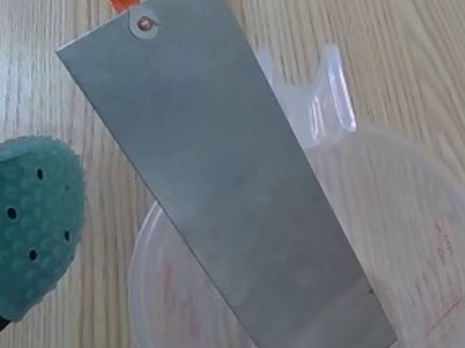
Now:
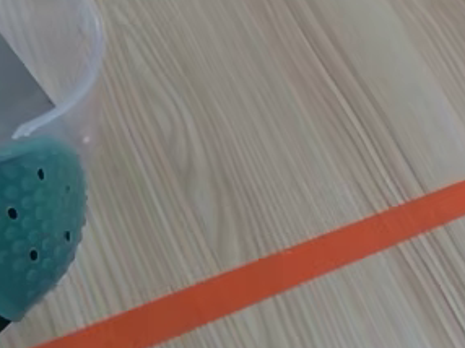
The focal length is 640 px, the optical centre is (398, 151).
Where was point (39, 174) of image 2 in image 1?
on the gripper
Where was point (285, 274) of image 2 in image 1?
out of view
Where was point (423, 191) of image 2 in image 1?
out of view
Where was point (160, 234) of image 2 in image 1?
out of view
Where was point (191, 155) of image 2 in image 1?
out of view
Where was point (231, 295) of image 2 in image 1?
out of view
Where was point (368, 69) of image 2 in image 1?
out of view
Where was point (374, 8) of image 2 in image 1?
out of view
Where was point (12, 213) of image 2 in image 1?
on the gripper
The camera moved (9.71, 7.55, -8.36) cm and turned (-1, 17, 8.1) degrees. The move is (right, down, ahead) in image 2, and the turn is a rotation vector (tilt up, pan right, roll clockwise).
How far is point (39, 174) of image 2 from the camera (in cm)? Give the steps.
Same point in image 1: it moves with the camera, so can't triangulate
Estimated depth ≈ 9.9 cm
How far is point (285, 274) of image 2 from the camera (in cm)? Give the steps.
Same point in image 1: out of view, so can't triangulate
Estimated depth ≈ 31.8 cm
